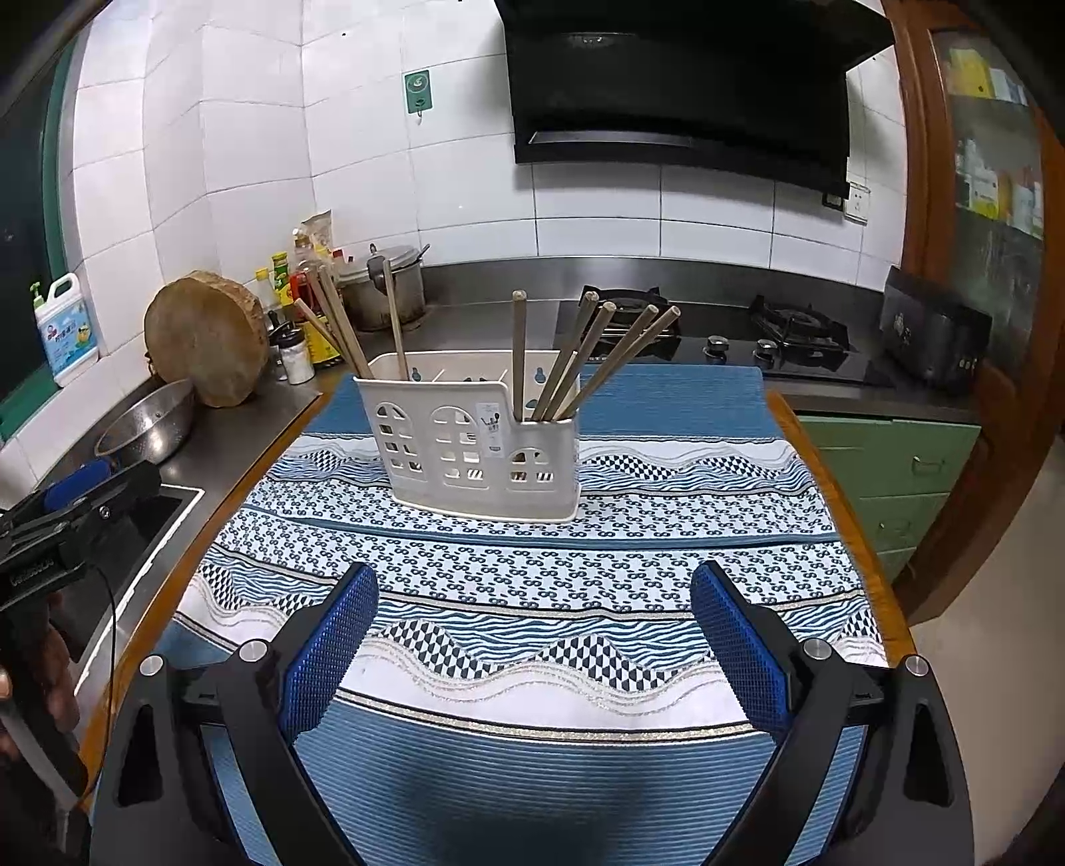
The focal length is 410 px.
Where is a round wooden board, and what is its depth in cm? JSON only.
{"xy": [205, 332], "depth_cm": 60.1}
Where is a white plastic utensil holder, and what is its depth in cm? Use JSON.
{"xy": [452, 446], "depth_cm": 34.5}
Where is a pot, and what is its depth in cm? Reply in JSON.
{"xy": [367, 308], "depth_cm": 90.4}
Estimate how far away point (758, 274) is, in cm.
92.4
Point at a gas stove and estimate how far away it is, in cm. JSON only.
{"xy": [785, 341], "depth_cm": 74.6}
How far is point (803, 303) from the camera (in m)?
0.934
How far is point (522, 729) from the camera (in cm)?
22.9
